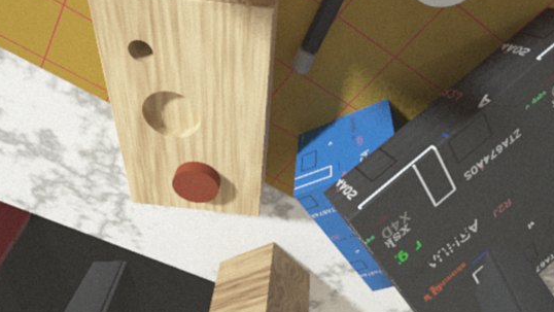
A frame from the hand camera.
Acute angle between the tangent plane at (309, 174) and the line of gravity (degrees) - 0 deg
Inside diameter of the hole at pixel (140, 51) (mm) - 10 mm
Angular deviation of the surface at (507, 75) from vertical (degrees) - 0 deg
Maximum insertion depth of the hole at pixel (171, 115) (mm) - 6 mm
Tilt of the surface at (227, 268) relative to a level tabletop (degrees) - 90 deg
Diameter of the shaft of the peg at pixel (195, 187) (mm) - 23 mm
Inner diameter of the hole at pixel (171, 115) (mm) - 26 mm
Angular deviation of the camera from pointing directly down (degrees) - 43 deg
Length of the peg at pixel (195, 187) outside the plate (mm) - 7 mm
